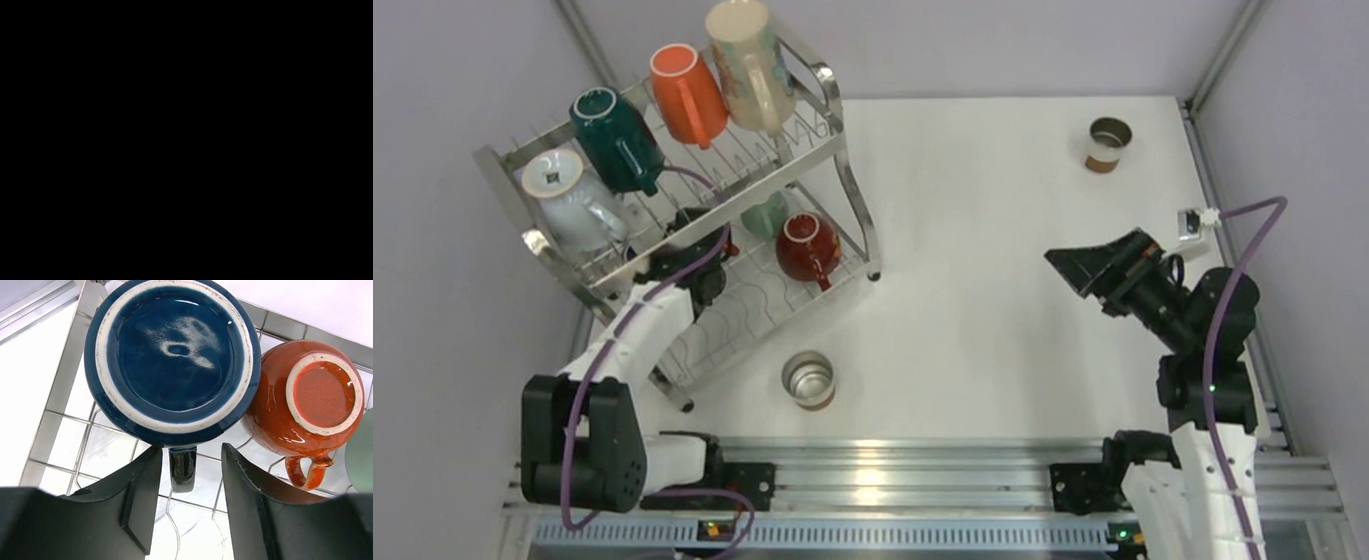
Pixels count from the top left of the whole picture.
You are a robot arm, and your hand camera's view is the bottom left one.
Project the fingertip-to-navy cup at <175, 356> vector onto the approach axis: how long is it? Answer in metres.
0.018

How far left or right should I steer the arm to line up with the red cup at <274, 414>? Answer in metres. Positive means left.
-0.050

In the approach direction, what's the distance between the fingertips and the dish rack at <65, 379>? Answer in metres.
0.061

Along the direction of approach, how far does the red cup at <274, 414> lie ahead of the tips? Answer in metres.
0.010

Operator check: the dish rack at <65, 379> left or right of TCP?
left

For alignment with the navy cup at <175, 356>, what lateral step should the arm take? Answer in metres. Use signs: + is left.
0.008

